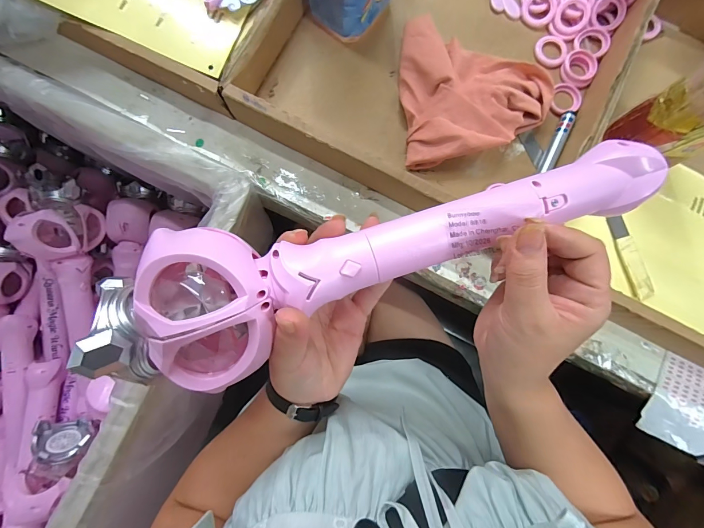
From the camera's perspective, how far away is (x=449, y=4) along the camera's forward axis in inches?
16.09

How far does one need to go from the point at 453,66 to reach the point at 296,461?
40.2cm

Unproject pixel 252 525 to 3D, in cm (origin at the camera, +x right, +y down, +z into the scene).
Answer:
(-6.3, 16.5, 21.6)

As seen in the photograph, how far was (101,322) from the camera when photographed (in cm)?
18.5

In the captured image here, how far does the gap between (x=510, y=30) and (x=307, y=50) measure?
0.239 m

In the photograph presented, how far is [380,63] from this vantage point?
388mm

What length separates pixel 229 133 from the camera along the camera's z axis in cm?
37.3

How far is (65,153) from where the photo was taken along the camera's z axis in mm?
617

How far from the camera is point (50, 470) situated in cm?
43.7

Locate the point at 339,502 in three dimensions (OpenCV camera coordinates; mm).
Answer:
(-8, 153, 220)

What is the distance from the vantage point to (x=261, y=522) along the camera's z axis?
0.214 meters

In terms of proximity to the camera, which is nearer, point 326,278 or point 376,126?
point 326,278

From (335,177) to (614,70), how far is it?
0.306m

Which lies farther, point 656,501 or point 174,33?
point 656,501

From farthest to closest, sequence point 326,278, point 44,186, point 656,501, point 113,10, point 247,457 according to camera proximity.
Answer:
point 656,501
point 44,186
point 113,10
point 247,457
point 326,278

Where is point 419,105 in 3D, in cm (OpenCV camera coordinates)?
(7.3, -17.5, 37.6)

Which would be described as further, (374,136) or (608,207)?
(374,136)

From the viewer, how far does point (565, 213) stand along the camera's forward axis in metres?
0.224

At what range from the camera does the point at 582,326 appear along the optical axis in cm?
20.3

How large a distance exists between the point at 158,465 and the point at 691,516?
3.029 ft

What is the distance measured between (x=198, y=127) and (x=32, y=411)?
489mm

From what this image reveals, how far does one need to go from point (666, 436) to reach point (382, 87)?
0.484 meters

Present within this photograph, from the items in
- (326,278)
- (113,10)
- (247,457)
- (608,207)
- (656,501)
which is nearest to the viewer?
(326,278)
